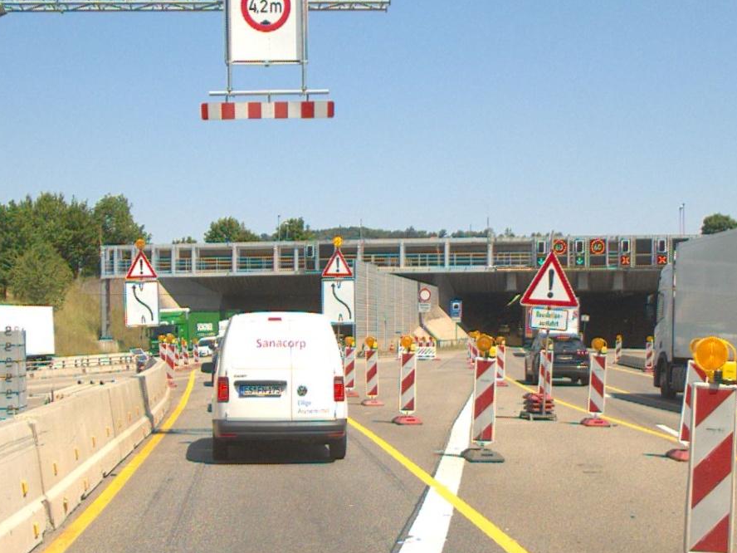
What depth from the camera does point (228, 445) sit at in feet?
55.1

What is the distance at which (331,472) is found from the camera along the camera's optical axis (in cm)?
1537

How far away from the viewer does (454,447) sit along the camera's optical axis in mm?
18719

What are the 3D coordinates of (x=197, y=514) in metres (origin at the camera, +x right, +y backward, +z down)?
(-1.52, -11.79, 2.01)

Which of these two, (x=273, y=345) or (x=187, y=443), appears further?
(x=187, y=443)

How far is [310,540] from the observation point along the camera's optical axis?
1013 cm

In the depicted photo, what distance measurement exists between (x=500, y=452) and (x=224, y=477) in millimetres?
4746

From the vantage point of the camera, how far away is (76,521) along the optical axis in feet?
36.9

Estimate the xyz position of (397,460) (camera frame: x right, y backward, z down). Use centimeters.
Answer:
(36, -1697, 222)

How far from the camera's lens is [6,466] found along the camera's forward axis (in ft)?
30.4

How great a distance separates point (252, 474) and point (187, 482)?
1.07m

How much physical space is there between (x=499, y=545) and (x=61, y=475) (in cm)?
399

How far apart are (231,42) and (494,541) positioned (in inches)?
465

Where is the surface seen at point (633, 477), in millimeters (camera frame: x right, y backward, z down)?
(3005, -15207, 2167)

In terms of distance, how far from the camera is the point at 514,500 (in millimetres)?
12849

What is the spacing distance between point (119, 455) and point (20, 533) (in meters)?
6.85

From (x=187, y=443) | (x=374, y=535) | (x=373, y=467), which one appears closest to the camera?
(x=374, y=535)

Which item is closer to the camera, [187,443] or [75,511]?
[75,511]

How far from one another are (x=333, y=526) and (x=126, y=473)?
16.4 ft

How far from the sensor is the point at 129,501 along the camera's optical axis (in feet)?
41.8

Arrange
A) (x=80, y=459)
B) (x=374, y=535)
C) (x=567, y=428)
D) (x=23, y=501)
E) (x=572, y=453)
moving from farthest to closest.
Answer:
(x=567, y=428) → (x=572, y=453) → (x=80, y=459) → (x=374, y=535) → (x=23, y=501)

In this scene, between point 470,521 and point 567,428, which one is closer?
point 470,521

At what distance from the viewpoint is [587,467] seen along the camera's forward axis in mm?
16401
